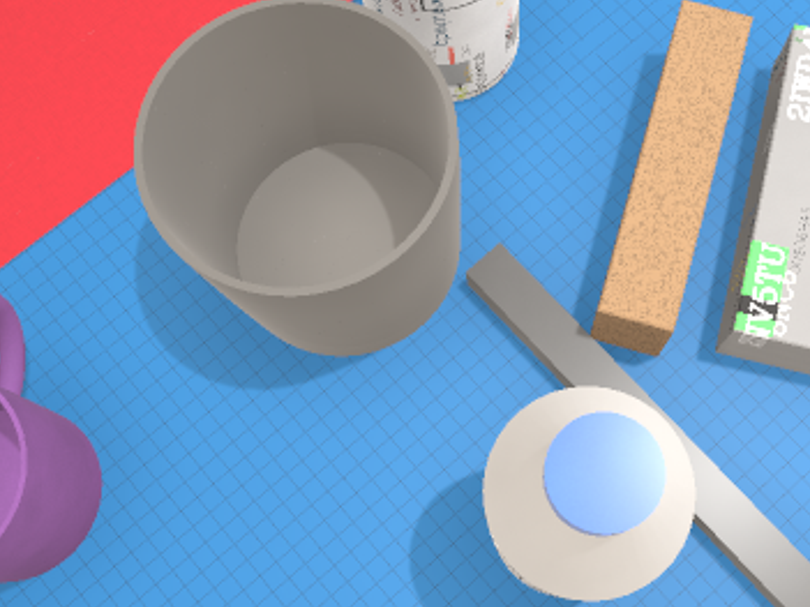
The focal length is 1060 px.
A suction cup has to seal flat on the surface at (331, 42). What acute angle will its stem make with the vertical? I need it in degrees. 88°
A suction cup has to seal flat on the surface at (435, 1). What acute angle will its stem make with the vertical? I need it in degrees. 90°
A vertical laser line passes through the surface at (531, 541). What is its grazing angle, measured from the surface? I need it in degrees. 28°
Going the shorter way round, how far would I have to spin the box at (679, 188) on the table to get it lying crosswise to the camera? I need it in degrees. 73°
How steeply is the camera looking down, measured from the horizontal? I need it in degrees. 74°
